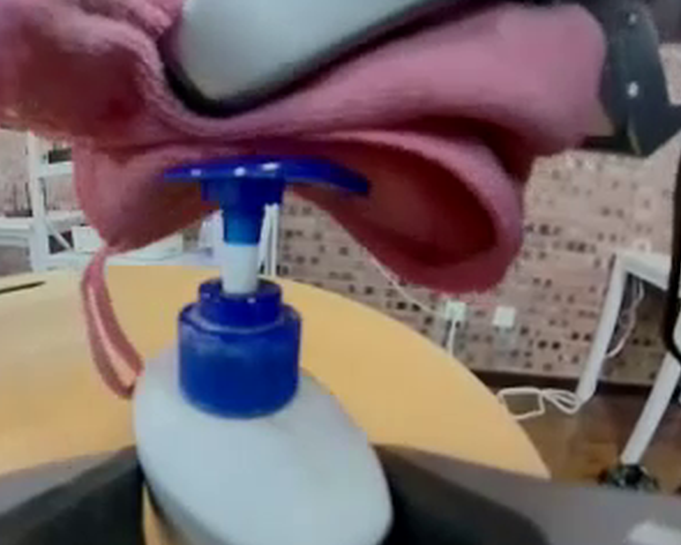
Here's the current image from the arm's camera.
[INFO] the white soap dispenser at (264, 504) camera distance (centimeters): 5.0
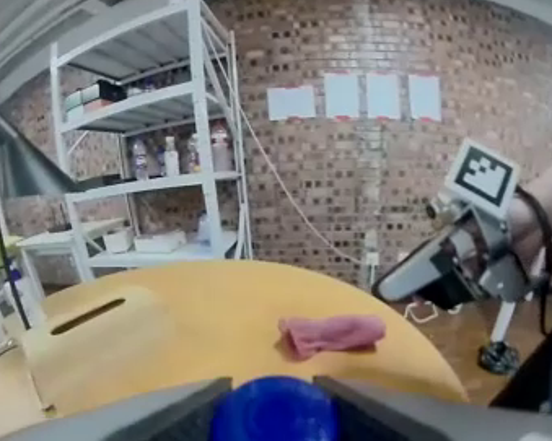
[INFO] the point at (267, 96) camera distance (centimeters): 151.7
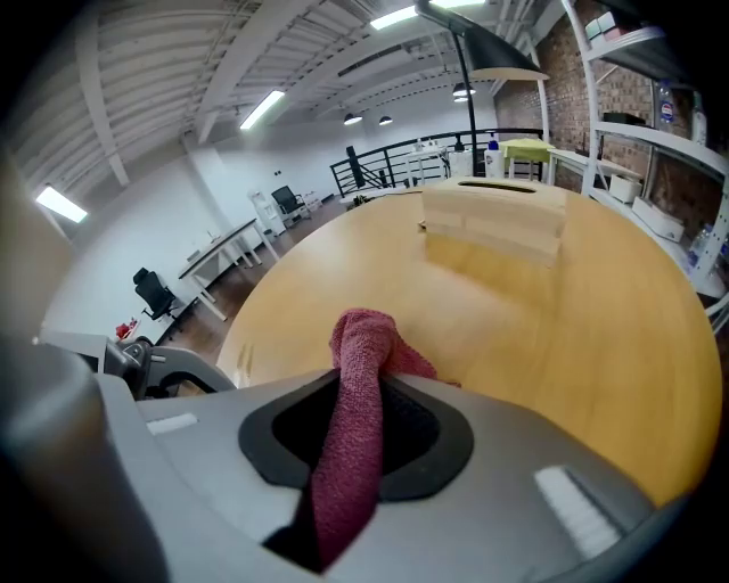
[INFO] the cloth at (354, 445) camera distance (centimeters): 6.0
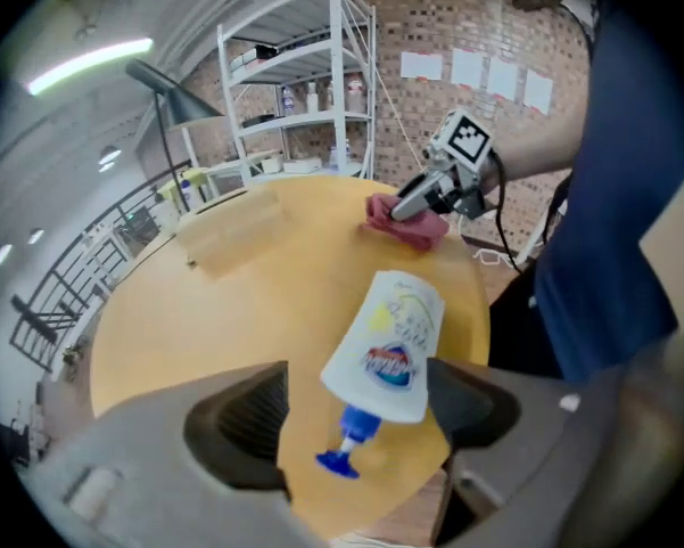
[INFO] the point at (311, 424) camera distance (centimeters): 13.5
